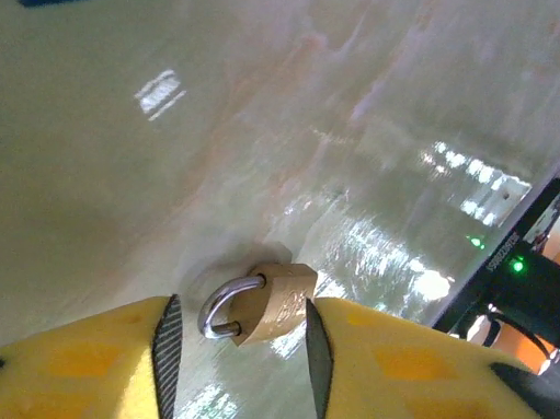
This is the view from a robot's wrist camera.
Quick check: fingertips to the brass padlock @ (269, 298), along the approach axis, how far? About 0.020 metres.
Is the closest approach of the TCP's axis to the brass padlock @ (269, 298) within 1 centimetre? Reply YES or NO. NO.
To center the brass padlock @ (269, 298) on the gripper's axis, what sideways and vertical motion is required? 0.007 metres to the right / 0.024 metres down.
